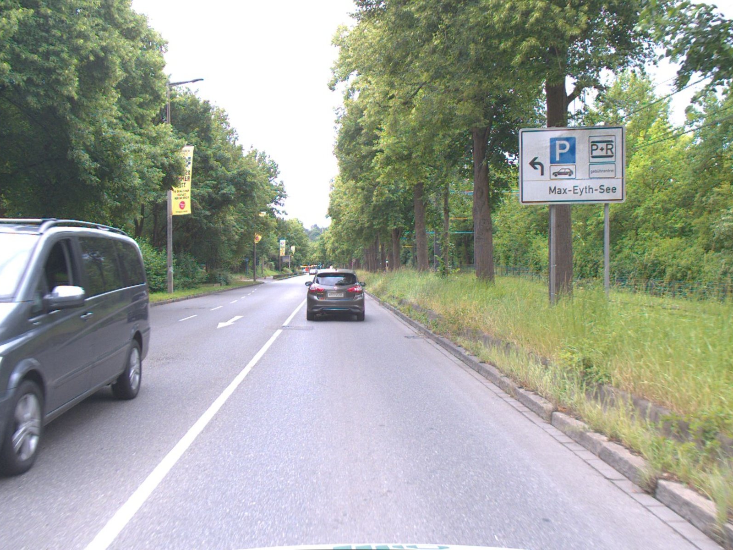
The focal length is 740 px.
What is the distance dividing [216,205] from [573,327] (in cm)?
4159

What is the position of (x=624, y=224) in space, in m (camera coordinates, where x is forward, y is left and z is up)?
(55.13, -19.11, 3.59)

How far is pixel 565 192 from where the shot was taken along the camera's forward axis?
500 inches

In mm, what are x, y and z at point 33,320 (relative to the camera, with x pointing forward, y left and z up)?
(6038, 2738, -356)

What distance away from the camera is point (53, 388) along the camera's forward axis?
19.3 ft

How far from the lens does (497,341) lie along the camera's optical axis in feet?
41.3

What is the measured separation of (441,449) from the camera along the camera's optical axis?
6.39 meters

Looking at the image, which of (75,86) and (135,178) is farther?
(135,178)

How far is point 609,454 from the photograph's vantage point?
6194 mm

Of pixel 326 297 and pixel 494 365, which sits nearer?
pixel 494 365

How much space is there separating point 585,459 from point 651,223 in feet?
140

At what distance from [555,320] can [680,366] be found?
11.6 ft

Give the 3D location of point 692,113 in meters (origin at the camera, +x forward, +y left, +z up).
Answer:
(8.90, -3.89, 1.84)

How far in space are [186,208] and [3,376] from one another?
3504 cm

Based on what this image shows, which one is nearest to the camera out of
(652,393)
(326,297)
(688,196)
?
(652,393)

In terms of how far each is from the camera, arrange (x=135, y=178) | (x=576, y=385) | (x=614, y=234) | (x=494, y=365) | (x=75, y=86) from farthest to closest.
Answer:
(x=614, y=234)
(x=135, y=178)
(x=75, y=86)
(x=494, y=365)
(x=576, y=385)

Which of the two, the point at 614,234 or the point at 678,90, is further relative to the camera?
the point at 614,234

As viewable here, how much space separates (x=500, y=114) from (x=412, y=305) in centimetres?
698

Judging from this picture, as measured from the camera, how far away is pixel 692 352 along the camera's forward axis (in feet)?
21.2

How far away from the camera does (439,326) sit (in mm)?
17278

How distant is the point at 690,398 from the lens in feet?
19.8

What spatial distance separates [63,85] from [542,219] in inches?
2352

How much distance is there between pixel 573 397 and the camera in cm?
755
